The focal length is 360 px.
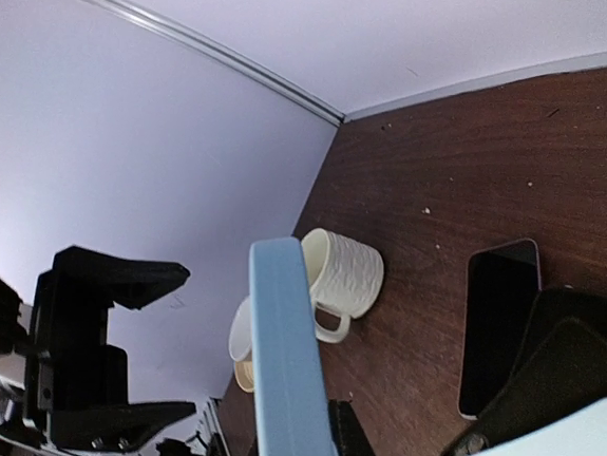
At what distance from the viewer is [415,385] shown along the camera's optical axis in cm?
31.9

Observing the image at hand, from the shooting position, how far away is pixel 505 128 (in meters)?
0.340

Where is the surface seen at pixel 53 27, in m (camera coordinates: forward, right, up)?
(0.547, -0.532, 0.423)

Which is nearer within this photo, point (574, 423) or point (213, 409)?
point (574, 423)

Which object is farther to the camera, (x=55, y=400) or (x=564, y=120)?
(x=564, y=120)

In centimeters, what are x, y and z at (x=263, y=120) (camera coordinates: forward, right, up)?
(75.1, -8.7, 23.2)

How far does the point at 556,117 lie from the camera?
0.919 feet

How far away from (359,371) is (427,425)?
0.412 ft

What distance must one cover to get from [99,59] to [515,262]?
784 millimetres

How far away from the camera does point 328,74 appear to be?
0.622 meters

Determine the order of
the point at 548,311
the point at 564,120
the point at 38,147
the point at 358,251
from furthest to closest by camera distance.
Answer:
the point at 38,147
the point at 358,251
the point at 564,120
the point at 548,311

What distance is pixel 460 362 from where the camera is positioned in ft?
0.938

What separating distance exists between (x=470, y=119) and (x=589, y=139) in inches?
6.76

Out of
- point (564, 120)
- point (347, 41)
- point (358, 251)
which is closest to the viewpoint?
point (564, 120)

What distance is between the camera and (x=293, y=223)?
0.799 metres

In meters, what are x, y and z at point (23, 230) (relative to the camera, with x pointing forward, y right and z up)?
(0.581, -0.575, -0.005)

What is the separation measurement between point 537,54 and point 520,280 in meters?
0.262

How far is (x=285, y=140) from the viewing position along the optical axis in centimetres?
77.3

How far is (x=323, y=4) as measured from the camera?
0.426 meters

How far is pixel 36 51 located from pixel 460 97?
0.804 m

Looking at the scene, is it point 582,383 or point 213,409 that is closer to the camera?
point 582,383

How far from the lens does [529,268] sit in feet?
0.806

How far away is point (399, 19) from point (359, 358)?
0.425 metres
